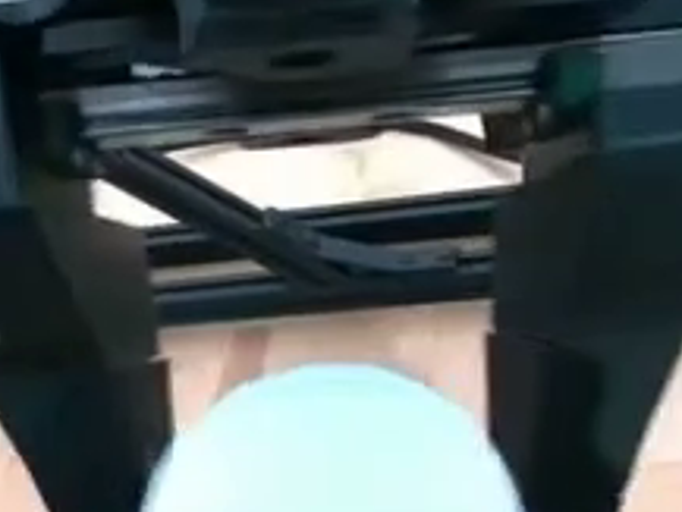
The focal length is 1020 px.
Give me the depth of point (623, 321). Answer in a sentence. From where the picture was taken, point (623, 321) is about 10.9 centimetres away.
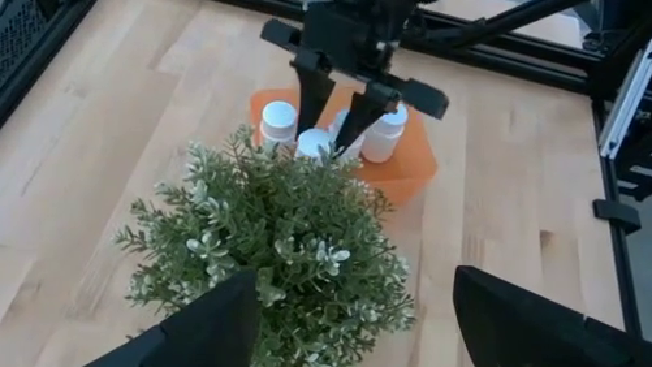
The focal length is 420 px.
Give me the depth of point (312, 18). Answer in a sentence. From where the picture was taken, point (312, 18) is about 33.5 centimetres away.
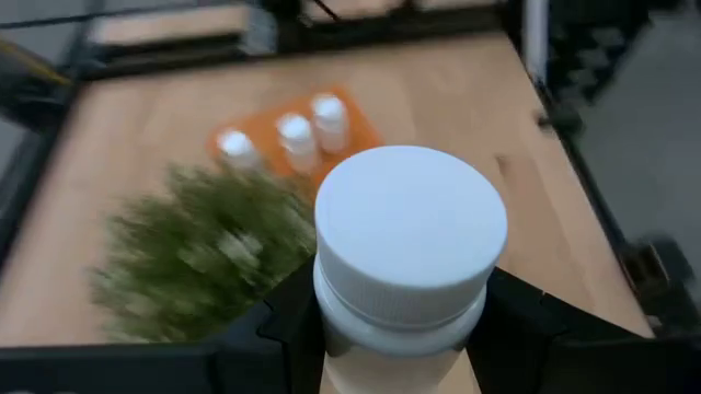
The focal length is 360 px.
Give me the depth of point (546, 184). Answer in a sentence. From where the picture was taken, point (546, 184) is about 43.7 centimetres away.
